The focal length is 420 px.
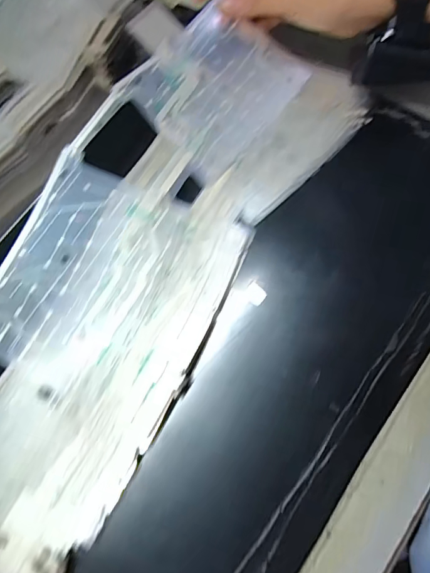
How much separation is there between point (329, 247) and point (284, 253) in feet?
0.116

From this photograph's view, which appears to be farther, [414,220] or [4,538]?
[414,220]

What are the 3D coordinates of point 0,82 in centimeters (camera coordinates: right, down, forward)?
(-19.3, -18.5, 36.2)

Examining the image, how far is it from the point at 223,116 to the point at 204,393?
21.1cm

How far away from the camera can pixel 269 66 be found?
1.078 feet

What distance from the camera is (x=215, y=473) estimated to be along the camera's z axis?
290mm

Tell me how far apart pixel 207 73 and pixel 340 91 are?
10.9cm

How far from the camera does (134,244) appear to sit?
30.7cm

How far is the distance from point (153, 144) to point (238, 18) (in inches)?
4.96

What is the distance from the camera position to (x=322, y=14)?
0.302 m

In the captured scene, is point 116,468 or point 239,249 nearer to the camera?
point 116,468

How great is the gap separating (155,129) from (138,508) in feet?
0.863

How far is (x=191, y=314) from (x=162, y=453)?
0.092 metres

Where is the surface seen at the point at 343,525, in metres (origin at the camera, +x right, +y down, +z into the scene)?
(0.078, 0.141, 0.276)

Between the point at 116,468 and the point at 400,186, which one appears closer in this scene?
the point at 116,468

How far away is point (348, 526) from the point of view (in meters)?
0.275

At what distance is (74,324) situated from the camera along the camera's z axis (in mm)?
296

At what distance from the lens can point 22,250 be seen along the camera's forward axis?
0.950 ft

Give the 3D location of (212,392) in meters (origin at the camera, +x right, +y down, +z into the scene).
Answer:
(-0.002, 0.069, 0.300)

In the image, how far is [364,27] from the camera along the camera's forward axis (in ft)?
1.010

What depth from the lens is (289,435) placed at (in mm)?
289
